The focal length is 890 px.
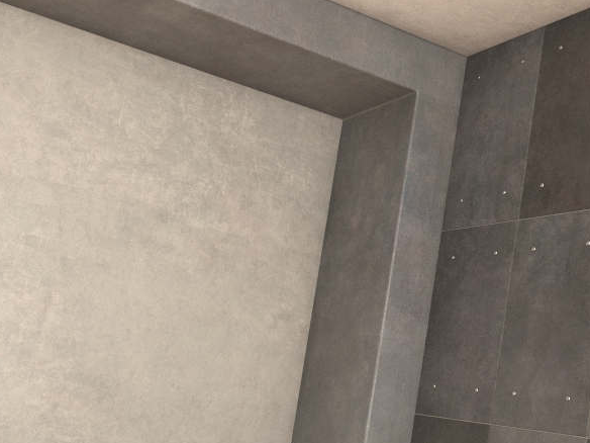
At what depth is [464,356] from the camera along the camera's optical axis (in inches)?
181

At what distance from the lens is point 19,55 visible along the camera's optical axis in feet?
15.4

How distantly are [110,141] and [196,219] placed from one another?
0.66 metres

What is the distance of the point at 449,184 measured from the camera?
5085mm

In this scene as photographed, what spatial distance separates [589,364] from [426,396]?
1075 millimetres

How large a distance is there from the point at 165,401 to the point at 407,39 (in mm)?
2394

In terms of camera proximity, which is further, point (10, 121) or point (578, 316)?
point (10, 121)

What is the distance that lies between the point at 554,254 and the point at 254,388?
189 cm

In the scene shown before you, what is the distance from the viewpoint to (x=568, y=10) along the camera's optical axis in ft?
15.0

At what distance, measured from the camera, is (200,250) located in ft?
16.7

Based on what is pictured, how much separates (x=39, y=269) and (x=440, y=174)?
2.25m

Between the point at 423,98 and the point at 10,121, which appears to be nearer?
the point at 10,121

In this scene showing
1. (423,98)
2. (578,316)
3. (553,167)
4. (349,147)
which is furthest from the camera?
(349,147)

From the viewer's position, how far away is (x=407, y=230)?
4.92m

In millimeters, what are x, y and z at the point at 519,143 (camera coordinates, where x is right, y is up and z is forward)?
(1133, 389, 4673)

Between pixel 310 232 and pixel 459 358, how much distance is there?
4.26 ft

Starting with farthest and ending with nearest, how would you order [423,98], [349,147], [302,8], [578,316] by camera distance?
[349,147]
[423,98]
[302,8]
[578,316]

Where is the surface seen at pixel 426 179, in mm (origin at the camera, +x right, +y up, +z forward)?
(721, 225, 5018)

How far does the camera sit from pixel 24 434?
14.7 feet

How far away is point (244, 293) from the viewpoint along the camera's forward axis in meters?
5.21

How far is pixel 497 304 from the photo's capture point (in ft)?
14.8

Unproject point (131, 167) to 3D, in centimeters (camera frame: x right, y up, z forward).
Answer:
(-90, 30, 494)
